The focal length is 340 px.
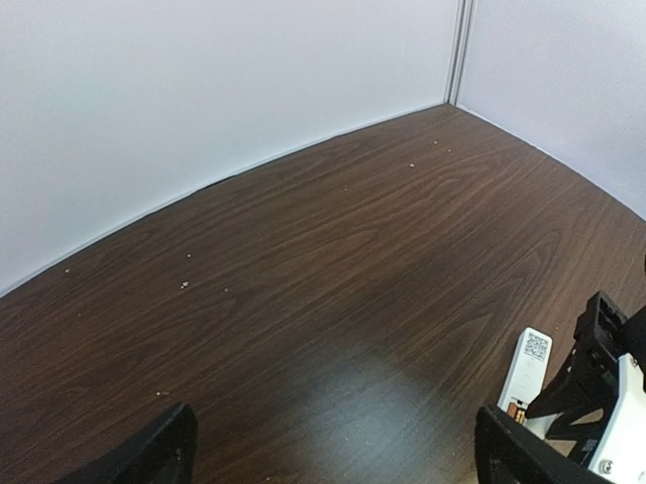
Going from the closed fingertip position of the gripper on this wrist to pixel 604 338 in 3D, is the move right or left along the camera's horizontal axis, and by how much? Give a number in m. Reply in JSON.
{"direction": "right", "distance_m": 0.158}

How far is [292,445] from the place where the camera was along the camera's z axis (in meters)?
0.267

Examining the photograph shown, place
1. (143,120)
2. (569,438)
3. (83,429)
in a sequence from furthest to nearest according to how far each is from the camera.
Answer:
(143,120), (83,429), (569,438)

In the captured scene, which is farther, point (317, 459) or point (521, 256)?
point (521, 256)

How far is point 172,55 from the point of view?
1.280 feet

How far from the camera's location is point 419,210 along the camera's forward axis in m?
0.485

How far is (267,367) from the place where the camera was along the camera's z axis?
0.320 metres

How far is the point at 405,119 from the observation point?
70.1 cm

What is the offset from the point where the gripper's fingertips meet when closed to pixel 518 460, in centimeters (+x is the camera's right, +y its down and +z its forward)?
(4.5, -0.1, -2.9)

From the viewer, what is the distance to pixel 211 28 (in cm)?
39.9

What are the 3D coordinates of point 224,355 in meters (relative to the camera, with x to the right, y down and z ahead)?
(-0.110, 0.107, 0.328)

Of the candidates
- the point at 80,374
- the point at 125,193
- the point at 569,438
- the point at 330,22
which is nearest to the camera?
the point at 569,438

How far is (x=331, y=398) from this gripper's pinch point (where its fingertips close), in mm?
223

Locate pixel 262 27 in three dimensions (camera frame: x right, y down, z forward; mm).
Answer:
(-107, -348, 444)

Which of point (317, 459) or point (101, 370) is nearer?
point (317, 459)

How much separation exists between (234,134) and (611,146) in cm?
75.2

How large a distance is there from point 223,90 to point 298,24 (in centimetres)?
16.7

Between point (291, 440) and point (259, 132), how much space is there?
0.478m

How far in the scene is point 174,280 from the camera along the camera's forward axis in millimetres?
393

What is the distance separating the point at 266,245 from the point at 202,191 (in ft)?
0.578

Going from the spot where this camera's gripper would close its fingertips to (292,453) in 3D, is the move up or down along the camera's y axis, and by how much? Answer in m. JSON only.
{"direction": "down", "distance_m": 0.125}

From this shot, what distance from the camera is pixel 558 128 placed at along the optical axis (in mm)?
615

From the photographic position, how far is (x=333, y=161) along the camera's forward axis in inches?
22.54

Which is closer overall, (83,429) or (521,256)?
(83,429)

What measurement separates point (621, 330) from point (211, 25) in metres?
0.572

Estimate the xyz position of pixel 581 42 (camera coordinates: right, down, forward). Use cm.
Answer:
(51.4, -42.9, 47.7)

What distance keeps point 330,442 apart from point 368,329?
0.126m
